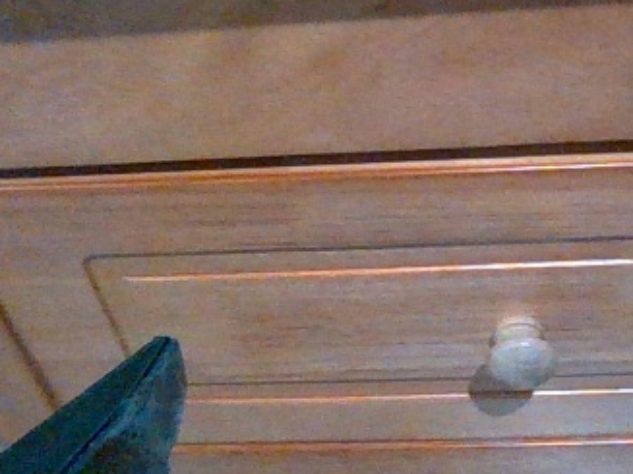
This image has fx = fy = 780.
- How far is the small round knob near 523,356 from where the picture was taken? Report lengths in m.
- roughly 0.253 m
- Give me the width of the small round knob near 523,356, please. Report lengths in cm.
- roughly 2.1 cm
